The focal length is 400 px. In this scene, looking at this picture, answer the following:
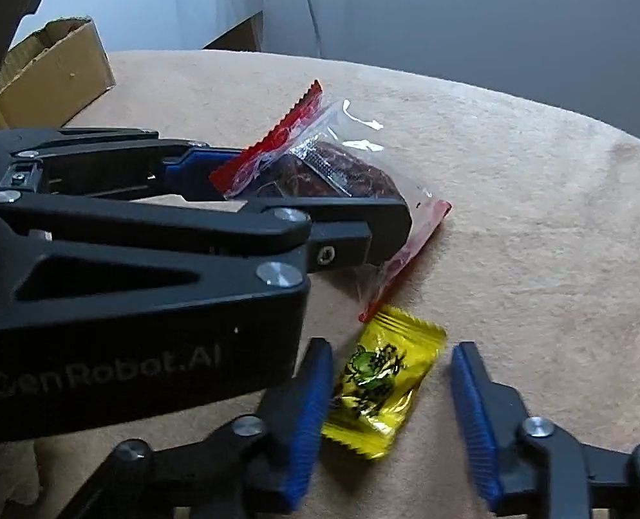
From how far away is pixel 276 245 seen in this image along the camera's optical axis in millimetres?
78

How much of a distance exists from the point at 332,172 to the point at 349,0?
1.983ft

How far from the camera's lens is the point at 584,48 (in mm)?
420

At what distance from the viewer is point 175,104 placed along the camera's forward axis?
0.237 meters

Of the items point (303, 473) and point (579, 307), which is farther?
point (579, 307)

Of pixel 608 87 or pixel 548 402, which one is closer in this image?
pixel 548 402

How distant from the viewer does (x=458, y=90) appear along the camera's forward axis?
8.05 inches

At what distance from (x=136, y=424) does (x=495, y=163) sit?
18.7 cm

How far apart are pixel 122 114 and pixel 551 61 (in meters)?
0.567

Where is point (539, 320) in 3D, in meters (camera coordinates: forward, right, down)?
(0.123, 0.076, 0.022)

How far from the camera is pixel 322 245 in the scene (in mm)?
93

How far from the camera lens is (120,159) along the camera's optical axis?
113 mm

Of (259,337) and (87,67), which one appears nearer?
(259,337)

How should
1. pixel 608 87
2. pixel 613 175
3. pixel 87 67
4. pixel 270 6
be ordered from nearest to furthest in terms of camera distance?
pixel 613 175 → pixel 87 67 → pixel 608 87 → pixel 270 6

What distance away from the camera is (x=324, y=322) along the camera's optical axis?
13.8cm

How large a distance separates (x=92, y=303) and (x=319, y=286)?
0.343 feet

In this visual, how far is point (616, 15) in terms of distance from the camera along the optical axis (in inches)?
13.86

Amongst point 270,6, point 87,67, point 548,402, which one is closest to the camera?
point 548,402

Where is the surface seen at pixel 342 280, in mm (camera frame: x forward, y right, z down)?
(146, 8, 8)

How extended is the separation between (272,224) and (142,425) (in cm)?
9.7

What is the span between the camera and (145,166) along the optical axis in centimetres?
12.2

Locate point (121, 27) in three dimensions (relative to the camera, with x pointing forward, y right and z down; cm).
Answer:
(44.4, -29.9, -31.9)

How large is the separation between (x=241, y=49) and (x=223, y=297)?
81.5cm
